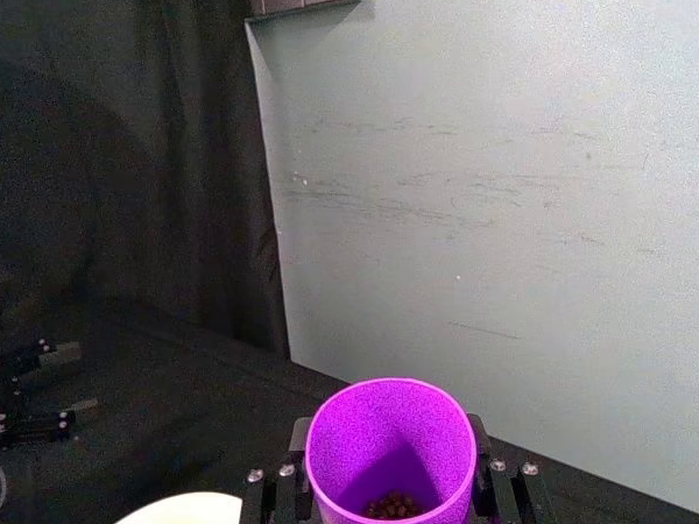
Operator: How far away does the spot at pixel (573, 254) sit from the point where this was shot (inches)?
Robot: I'd say 25.7 inches.
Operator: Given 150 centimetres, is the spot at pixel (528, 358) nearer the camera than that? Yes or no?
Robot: Yes
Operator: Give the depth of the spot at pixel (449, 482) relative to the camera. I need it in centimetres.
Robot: I'd say 15.7 centimetres.
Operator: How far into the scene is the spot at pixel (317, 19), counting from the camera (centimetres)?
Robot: Its depth is about 77.8 centimetres.
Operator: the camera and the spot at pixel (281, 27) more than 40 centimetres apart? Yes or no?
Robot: Yes
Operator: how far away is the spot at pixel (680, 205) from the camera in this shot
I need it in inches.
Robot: The camera is 22.0 inches from the spot at pixel (680, 205).
